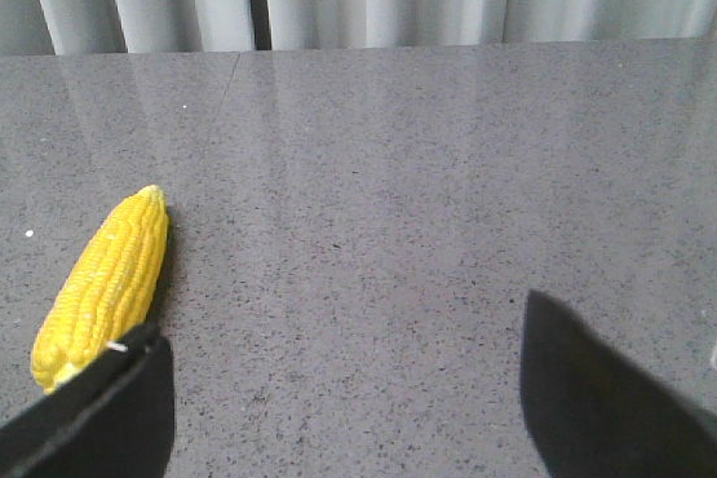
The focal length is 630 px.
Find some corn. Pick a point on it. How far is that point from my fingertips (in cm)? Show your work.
Where the fingertips would meet: at (354, 365), depth ≈ 11.7 cm
Corn: at (105, 296), depth ≈ 35.6 cm
Forward = object depth - fingertip depth = 35.6 - 11.7 = 23.9 cm
Right of the fingertips ≈ -13.3 cm
Down from the fingertips ≈ 2.7 cm
Distance = √(forward² + right² + down²) = √(23.9² + (-13.3)² + 2.7²) = 27.5 cm
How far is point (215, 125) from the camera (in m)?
0.606
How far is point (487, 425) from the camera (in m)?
0.334
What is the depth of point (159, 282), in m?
0.431
